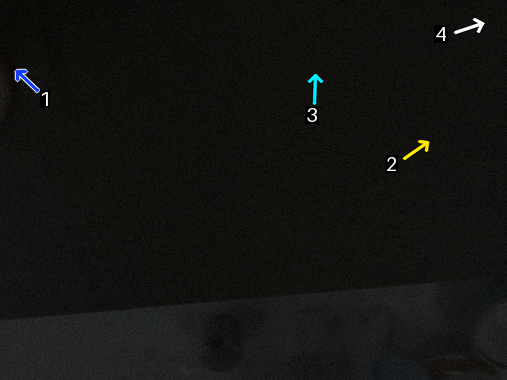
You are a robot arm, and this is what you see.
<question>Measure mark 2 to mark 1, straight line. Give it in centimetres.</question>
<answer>37.6 cm.</answer>
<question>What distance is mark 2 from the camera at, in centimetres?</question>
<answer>49.8 cm.</answer>
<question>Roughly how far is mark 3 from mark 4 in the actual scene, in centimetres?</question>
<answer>14.1 cm.</answer>
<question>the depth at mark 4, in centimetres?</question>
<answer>44.7 cm.</answer>
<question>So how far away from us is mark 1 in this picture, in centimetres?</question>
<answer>45.3 cm.</answer>
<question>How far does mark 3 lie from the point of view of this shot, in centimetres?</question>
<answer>46.4 cm.</answer>
